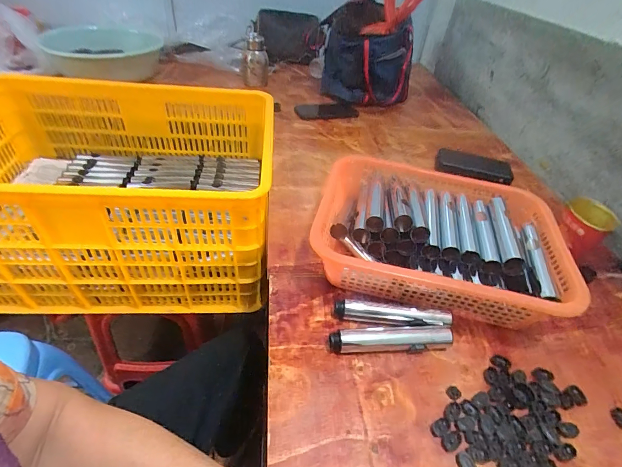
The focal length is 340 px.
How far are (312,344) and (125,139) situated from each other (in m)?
0.731

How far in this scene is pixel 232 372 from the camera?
0.624 m

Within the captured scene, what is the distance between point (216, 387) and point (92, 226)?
1.130 feet

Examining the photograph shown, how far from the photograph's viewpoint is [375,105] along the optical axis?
894 millimetres

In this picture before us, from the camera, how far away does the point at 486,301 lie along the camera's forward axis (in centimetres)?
41.9

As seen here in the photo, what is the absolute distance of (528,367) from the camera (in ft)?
1.379

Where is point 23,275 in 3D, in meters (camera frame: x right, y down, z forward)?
(-0.507, 0.073, 0.607)

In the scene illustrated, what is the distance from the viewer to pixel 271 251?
0.544 meters

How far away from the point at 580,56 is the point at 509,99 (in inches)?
7.73

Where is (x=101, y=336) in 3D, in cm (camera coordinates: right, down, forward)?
(-51.6, 25.3, 84.7)

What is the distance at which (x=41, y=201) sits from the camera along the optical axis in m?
0.497

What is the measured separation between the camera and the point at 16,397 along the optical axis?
10.16 inches

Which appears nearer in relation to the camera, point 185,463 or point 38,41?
point 185,463

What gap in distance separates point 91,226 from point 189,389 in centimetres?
32.2

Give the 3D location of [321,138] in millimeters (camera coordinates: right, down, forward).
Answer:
(24, -226, 822)

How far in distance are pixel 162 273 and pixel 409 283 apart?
0.459 metres

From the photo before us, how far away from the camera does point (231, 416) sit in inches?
23.70

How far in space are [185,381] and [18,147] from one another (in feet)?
2.305

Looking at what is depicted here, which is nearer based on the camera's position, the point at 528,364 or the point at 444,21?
the point at 528,364

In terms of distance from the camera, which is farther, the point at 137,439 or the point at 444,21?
the point at 444,21

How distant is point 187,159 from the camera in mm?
892

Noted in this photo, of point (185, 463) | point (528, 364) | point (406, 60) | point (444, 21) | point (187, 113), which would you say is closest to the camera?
point (185, 463)

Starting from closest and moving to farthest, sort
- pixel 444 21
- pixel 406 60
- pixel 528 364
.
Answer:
pixel 528 364 → pixel 406 60 → pixel 444 21
